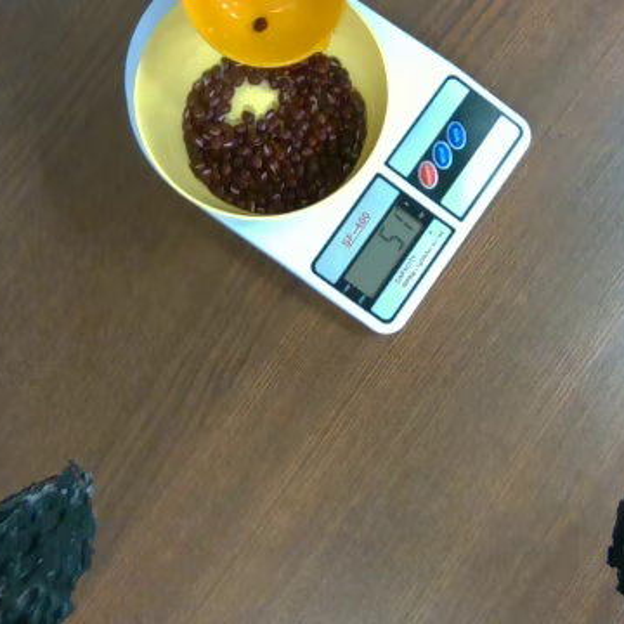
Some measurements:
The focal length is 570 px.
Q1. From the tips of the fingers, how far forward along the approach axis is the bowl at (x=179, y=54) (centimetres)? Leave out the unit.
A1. 24.7

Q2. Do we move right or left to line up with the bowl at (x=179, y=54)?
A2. left

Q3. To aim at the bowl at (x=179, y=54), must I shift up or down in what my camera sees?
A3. up

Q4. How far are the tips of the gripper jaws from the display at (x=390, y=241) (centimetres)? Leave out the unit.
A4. 23.7

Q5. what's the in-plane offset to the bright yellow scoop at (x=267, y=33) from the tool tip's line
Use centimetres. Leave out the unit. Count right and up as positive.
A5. -3.9, 7.4

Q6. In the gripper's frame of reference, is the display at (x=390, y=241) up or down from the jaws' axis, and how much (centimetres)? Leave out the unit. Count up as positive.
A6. -3.2

